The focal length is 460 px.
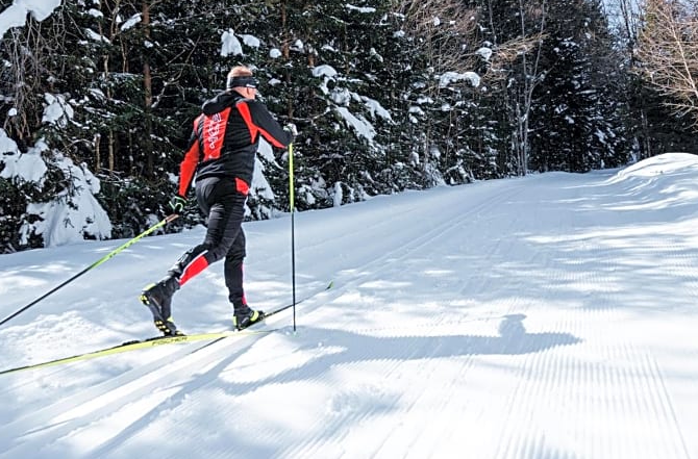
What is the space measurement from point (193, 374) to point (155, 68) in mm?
8276

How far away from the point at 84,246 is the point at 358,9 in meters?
9.48

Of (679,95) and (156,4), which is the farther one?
(679,95)

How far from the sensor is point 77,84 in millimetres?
7305

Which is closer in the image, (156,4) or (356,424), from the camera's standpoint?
(356,424)

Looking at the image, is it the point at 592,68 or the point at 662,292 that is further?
the point at 592,68

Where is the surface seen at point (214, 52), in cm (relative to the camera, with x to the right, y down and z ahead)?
(-279, -369, 941)

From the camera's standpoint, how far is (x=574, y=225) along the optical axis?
6310mm

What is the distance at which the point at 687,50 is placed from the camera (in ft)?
54.0

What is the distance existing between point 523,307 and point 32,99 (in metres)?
6.98

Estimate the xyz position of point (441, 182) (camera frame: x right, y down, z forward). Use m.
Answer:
(3.83, -1.97, 18.78)

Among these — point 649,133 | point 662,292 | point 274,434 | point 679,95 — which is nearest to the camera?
point 274,434

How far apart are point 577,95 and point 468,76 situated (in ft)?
61.8

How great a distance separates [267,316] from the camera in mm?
3463

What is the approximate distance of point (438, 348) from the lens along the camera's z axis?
2690mm

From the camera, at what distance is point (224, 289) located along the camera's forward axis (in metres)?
4.20

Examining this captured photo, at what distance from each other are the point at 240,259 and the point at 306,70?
8.56 metres

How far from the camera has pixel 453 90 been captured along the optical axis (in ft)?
65.4

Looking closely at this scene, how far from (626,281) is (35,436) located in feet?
12.6

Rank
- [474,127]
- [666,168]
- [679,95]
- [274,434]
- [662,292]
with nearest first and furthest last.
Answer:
[274,434]
[662,292]
[666,168]
[679,95]
[474,127]

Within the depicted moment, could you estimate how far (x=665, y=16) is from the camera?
53.0ft

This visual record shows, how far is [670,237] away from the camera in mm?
4906

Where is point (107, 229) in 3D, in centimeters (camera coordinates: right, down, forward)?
(-359, -2, 704)
